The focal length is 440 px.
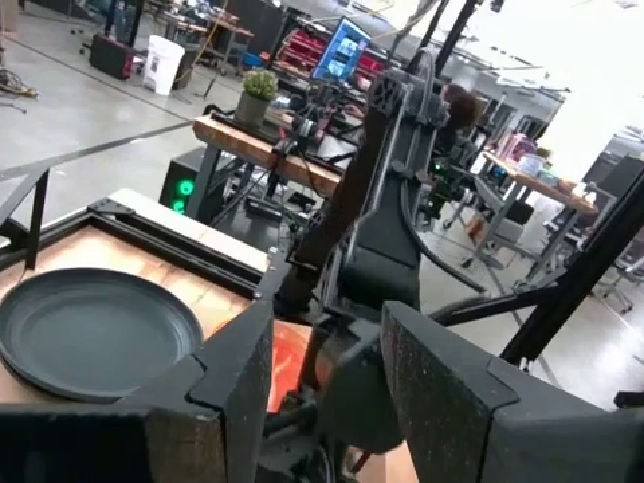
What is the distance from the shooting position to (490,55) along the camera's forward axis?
451.7 centimetres

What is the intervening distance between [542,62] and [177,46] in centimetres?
385.0

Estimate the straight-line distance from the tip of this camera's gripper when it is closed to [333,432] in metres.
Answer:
0.212

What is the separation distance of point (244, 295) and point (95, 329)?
0.977 feet

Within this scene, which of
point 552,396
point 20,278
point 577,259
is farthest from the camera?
point 577,259

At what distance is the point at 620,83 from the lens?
428.8 centimetres

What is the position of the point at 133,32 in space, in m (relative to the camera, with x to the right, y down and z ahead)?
(-2.188, -2.418, 4.881)

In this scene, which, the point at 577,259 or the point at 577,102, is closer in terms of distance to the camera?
the point at 577,259

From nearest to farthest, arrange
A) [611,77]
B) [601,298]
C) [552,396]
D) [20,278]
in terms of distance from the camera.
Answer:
1. [552,396]
2. [20,278]
3. [611,77]
4. [601,298]

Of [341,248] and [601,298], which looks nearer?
[341,248]

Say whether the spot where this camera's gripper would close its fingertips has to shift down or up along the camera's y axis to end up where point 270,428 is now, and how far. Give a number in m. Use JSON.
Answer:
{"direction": "down", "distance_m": 0.115}

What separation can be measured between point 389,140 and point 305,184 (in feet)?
4.216

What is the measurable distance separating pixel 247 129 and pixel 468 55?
3.579 m

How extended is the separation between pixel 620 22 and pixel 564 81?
2.044ft

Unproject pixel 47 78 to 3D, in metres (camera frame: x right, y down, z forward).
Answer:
(-2.694, -1.601, 4.068)

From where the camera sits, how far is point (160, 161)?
11.323ft

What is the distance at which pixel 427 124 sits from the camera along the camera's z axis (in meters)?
0.424

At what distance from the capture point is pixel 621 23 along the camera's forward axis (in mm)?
4154

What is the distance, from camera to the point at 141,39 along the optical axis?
5.152 metres

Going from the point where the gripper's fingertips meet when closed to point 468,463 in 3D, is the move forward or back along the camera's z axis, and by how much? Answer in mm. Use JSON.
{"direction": "back", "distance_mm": 44}

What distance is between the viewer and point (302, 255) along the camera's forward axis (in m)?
0.683

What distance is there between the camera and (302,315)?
2.348 ft

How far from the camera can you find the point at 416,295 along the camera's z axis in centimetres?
35.7

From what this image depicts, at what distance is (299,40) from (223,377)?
13.713 ft

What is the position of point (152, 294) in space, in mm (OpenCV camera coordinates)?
(-195, 61, 484)

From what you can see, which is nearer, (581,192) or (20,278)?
(20,278)

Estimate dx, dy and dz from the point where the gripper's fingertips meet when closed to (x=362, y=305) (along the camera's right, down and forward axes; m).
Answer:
(0.029, 0.031, 0.237)
